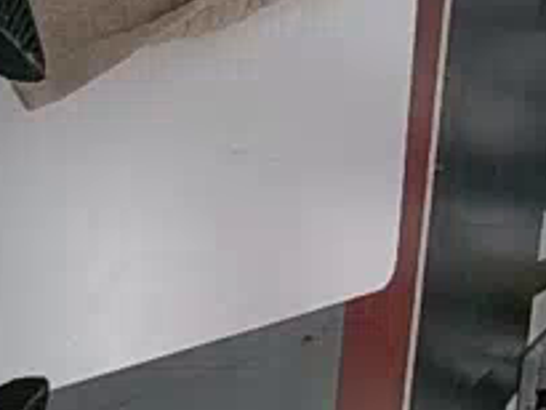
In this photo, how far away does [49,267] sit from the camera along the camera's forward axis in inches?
11.98

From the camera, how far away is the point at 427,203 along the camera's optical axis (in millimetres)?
3134

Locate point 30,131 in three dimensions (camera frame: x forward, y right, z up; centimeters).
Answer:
(29.0, -12.1, 3.6)

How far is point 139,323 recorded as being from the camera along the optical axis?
1.181 ft

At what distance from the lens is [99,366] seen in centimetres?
33.7

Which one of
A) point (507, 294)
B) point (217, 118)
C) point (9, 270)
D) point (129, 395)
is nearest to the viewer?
point (9, 270)

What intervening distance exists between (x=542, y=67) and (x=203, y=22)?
18.949 feet

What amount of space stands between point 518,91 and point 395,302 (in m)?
2.67

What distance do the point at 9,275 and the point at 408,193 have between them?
8.904ft

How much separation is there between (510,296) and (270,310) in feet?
17.20

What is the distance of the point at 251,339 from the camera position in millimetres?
1855

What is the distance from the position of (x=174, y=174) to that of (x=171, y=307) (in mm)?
88

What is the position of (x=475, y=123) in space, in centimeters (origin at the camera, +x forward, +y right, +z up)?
(377.8, 132.1, 52.8)

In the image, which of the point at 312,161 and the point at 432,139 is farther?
the point at 432,139

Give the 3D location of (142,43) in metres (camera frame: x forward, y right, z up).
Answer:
(0.304, -0.068, 0.084)

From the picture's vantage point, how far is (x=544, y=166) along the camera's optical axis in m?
5.99

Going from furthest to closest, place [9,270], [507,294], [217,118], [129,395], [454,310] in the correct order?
[507,294], [454,310], [129,395], [217,118], [9,270]

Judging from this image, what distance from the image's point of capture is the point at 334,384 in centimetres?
238.6

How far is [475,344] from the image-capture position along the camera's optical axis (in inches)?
169.84

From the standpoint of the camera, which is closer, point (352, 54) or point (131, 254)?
point (131, 254)

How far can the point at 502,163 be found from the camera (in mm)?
4472

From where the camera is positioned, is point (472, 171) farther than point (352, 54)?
Yes

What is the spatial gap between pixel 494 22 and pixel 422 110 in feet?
4.74
